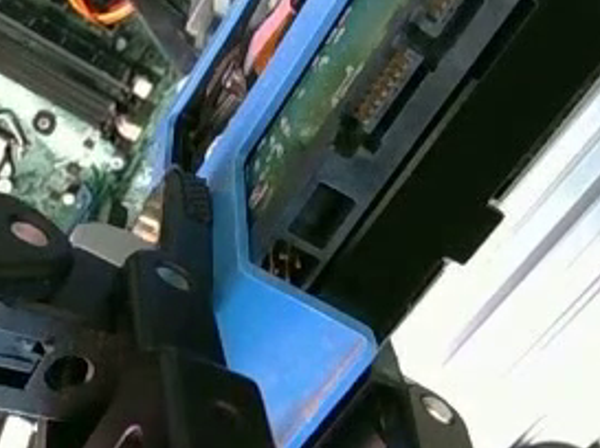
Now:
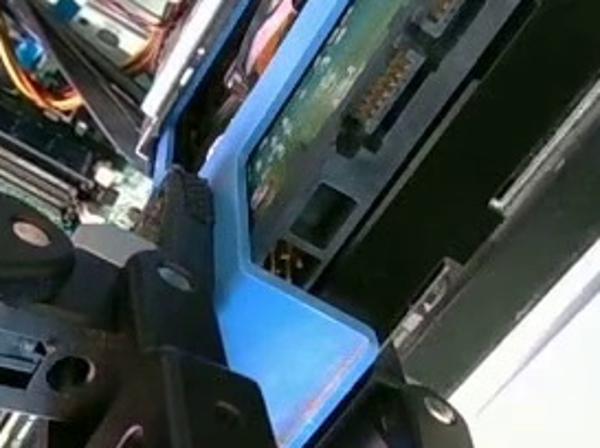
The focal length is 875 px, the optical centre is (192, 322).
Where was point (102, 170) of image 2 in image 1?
[140, 82]
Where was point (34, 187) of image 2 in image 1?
[75, 102]
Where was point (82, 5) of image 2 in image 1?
out of view
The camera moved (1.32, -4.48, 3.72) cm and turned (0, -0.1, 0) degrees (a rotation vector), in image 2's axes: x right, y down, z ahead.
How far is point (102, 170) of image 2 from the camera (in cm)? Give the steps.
Match in image 1: (140, 82)
Lens distortion: small
Without the rotation = (140, 82) rotated by (0, 0.1, 0) degrees = (142, 82)
Shift in y = 82 - 170 = -88 px
Pixels from centre = 82 - 322 = -240 px
Depth = (focal length × move down - pixels from centre × move ahead) / shift = (875 × (-4.48) - (-240) × 3.72) / (-88) = (-3920 - (-892.8)) / (-88) = -3027.2 / (-88) = 34.4 cm
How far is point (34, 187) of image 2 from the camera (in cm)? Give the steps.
Match in image 1: (75, 102)
Lens distortion: small
Without the rotation = (75, 102) rotated by (0, 0.1, 0) degrees = (77, 102)
Shift in y = 102 - 187 = -85 px
Pixels from centre = 102 - 322 = -220 px
Depth = (focal length × move down - pixels from centre × move ahead) / shift = (875 × (-4.48) - (-220) × 3.72) / (-85) = (-3920 - (-818.4)) / (-85) = -3101.6 / (-85) = 36.5 cm
